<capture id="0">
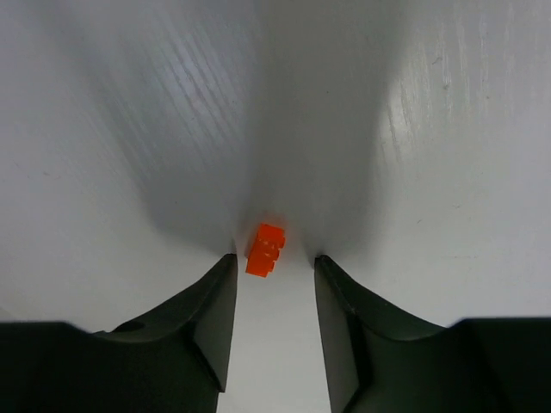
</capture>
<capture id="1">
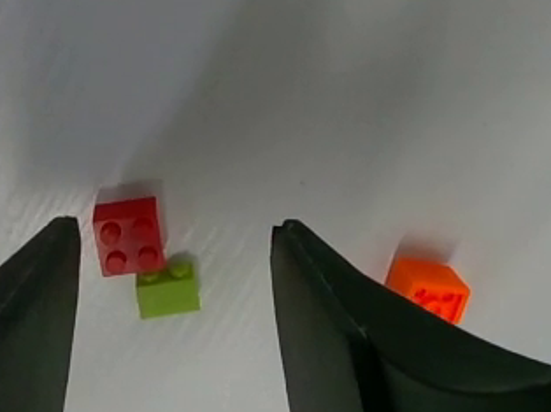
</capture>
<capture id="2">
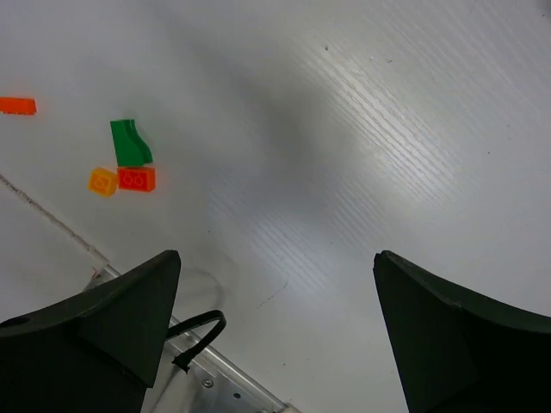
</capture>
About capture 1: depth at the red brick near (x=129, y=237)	172 millimeters.
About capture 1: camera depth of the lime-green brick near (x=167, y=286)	178 millimeters.
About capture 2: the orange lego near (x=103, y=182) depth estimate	251 millimeters.
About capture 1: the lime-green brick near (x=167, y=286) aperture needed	16 millimeters.
